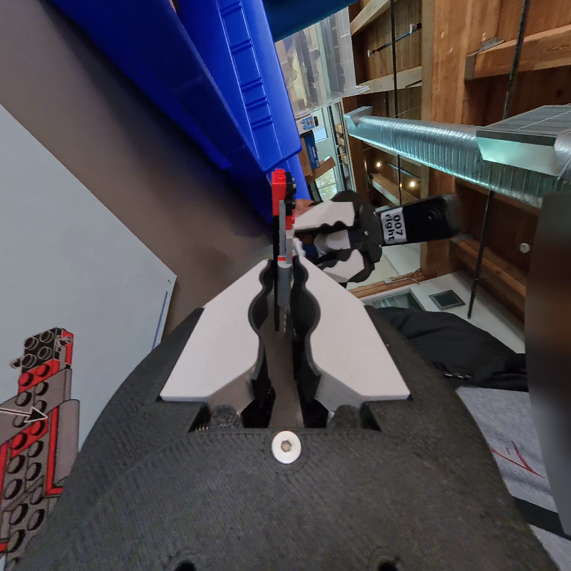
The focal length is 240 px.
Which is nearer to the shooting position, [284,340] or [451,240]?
[284,340]

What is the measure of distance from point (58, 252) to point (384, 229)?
0.299 meters

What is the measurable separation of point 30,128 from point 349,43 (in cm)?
184.1

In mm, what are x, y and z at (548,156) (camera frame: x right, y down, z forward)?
(1640, -805, 1492)

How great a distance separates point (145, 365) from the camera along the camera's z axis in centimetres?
7.2

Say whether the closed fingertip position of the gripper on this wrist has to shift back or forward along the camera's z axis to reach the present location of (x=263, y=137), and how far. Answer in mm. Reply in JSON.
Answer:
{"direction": "forward", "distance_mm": 128}

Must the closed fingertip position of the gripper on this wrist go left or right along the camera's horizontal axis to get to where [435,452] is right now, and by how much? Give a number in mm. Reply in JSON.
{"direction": "right", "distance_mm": 33}

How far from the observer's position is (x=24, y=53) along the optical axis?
9.2cm

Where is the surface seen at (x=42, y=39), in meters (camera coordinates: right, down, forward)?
(-0.104, -0.105, 0.102)

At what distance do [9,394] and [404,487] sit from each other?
96 millimetres

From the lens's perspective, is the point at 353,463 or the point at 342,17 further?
the point at 342,17

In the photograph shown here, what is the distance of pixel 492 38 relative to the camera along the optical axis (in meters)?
2.678

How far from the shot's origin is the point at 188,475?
0.046 meters

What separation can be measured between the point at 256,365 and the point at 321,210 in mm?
173

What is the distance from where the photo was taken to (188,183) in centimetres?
20.2

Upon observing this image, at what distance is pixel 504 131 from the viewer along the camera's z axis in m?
1.705

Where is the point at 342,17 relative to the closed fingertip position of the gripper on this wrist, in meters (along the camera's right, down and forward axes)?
(0.297, -1.381, 1.097)

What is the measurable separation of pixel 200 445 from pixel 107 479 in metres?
0.019

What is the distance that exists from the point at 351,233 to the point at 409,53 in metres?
5.549

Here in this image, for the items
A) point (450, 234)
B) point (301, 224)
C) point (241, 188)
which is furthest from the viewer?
point (241, 188)

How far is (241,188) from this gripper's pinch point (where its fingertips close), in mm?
225

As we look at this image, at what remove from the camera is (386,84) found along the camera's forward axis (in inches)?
177.22

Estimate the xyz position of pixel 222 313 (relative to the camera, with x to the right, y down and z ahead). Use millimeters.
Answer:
(-25, 11, 93)

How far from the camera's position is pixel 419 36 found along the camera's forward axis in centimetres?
358.4

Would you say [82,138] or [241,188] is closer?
[82,138]

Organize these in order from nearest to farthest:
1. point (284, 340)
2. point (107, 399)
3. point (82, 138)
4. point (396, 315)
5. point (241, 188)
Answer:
1. point (107, 399)
2. point (82, 138)
3. point (241, 188)
4. point (284, 340)
5. point (396, 315)

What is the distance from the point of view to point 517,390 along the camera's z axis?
0.982 feet
